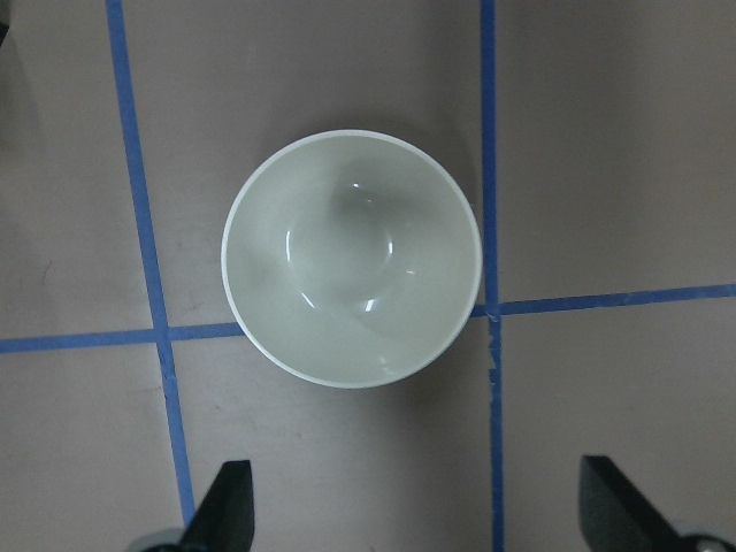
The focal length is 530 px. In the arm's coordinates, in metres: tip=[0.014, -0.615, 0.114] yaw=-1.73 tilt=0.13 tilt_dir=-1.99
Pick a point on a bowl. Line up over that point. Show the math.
Bowl: at (353, 259)
Going straight down, the gripper lands at: (361, 340)
Gap right in the picture ≈ -0.003 m
Gap up in the picture ≈ 0.047 m
Picture right, in the arm's axes = (cos(yaw), sin(yaw)) = (cos(-1.73), sin(-1.73)) = (-0.159, -0.987)
Picture up, in the arm's axes = (-sin(yaw), cos(yaw)) = (0.987, -0.159)
Move = gap right * picture right + gap up * picture up = -0.003 * (-0.159, -0.987) + 0.047 * (0.987, -0.159) = (0.047, -0.005) m
New position = tip + move = (0.014, -0.615) + (0.047, -0.005) = (0.061, -0.620) m
Length of the move = sqrt(0.047^2 + (-0.005)^2) = 0.047 m
Lined up before the move (within 0.02 m)? 0.047 >= 0.02, so no
